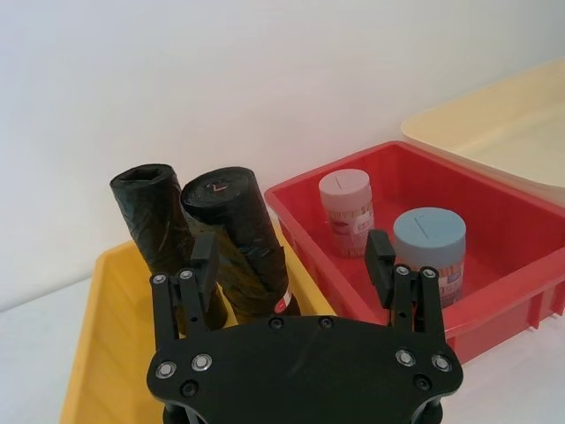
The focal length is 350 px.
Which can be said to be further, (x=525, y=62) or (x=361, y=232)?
(x=525, y=62)

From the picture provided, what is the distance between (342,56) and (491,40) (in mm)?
276

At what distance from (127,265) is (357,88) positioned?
39.2 centimetres

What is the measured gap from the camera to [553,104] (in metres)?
0.593

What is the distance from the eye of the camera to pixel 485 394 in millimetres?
246

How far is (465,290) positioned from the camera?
1.081ft

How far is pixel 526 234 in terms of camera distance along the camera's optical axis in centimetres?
30.4

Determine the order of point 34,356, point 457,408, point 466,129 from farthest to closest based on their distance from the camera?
point 466,129 → point 34,356 → point 457,408

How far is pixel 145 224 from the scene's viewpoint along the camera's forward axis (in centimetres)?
28.8

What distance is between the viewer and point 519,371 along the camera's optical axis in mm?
259

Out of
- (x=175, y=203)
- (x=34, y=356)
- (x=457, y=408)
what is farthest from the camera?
(x=34, y=356)

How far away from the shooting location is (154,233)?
291 millimetres

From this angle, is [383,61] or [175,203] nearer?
[175,203]

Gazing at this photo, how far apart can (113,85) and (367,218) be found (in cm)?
31.1

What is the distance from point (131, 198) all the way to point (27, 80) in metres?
0.191

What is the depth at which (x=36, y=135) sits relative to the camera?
1.223 ft

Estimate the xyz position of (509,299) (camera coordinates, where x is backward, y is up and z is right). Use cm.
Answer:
(-22.1, -5.6, 14.7)

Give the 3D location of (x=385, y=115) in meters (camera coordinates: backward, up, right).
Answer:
(-0.538, 0.152, 0.161)

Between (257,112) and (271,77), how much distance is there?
47 millimetres

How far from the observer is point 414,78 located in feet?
1.760

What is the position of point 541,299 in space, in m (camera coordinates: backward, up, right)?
(-0.260, -0.065, 0.196)

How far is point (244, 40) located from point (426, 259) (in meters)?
0.322

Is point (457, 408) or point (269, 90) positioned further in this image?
point (269, 90)
